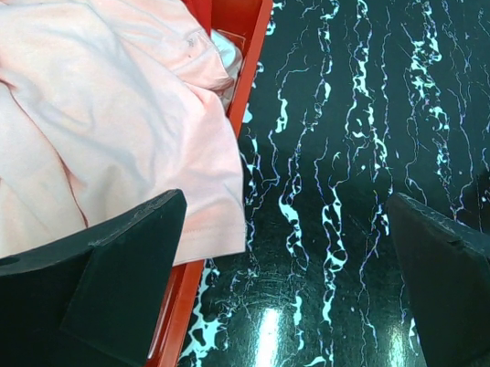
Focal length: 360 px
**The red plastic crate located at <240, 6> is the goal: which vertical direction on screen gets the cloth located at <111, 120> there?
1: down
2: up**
2

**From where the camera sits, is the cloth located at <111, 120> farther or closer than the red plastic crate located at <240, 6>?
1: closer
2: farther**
1

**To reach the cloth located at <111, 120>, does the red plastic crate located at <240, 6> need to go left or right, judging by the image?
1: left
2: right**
1

